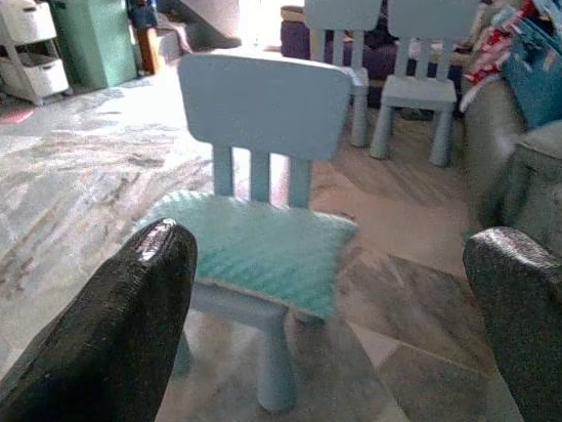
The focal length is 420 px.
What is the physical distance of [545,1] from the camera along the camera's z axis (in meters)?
1.084

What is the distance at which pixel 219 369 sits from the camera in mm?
995

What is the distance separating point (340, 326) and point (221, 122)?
0.602m

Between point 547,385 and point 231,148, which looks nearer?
point 547,385

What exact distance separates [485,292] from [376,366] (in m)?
0.983

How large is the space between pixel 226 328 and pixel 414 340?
48.6cm

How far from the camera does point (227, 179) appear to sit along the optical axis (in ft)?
3.158

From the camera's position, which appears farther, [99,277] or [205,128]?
[205,128]

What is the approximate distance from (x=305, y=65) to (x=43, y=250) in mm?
1087

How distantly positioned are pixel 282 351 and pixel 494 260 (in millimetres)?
801

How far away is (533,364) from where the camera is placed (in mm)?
74

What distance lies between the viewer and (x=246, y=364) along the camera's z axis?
100.3 cm

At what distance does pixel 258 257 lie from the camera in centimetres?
76.3

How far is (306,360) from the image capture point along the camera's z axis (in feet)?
3.308

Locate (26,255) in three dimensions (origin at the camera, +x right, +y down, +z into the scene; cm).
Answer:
(-81.4, 14.4, 135.4)

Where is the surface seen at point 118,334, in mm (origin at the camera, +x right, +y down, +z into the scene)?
(-25, 19, 63)

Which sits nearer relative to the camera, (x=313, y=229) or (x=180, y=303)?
(x=180, y=303)

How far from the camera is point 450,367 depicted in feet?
3.218

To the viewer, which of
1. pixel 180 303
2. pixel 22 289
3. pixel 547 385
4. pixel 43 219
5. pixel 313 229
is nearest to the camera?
pixel 547 385

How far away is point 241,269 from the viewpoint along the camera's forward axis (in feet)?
2.472

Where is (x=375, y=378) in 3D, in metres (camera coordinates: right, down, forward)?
(0.223, 0.396, 0.962)

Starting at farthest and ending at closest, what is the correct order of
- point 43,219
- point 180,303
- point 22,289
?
point 43,219 > point 22,289 > point 180,303
